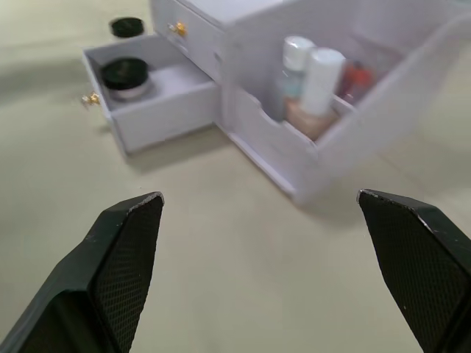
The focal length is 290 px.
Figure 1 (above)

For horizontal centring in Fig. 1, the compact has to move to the right.
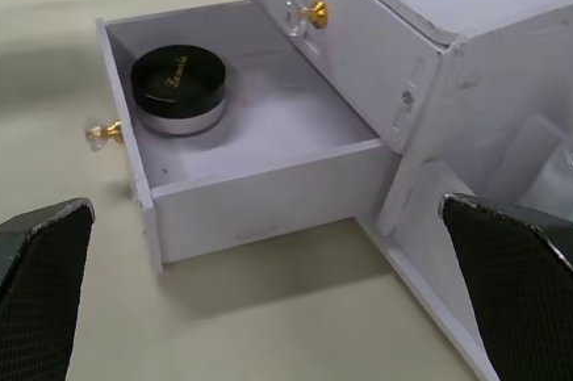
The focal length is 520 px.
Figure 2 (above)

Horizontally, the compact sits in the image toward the left.
